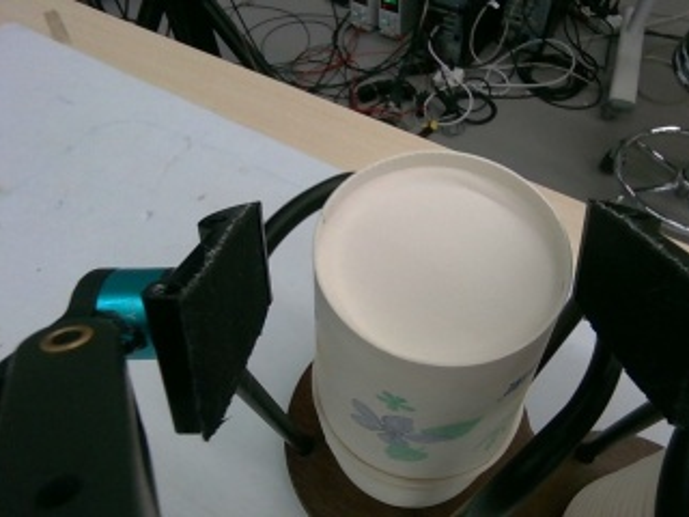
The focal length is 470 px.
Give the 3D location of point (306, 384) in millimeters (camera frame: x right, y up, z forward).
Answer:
(-17, -58, 218)

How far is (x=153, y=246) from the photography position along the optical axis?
0.28 m

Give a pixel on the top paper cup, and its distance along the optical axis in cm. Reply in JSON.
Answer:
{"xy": [436, 324], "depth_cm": 9.7}

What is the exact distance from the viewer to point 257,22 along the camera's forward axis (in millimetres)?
1675

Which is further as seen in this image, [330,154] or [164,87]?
[164,87]

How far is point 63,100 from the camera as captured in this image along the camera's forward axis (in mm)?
369

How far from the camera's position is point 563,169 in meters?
1.18

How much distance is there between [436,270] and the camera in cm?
10.4

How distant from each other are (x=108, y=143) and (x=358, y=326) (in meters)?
0.32

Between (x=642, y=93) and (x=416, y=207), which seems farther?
(x=642, y=93)

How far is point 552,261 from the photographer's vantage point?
0.317ft

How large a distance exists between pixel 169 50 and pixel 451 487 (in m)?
0.43

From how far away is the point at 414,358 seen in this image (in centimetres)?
9.1

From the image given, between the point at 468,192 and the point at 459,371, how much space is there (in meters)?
0.04

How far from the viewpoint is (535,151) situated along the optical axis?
4.013 ft

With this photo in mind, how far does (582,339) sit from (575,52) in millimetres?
1545

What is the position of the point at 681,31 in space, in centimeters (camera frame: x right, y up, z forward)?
(114.4, 77.3, 148.2)

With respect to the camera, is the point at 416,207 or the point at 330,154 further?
the point at 330,154
